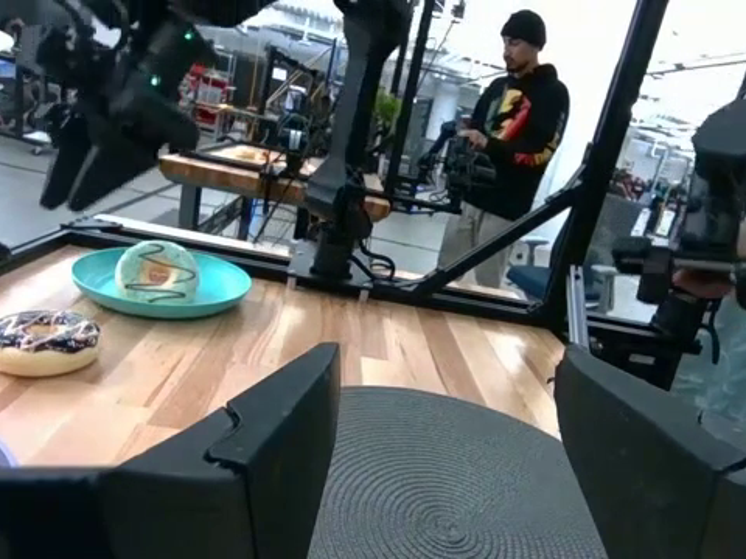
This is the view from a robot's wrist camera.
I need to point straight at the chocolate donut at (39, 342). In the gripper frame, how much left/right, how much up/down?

left: 31.2 cm, down: 12.7 cm

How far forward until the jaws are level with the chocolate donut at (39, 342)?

26.5 cm

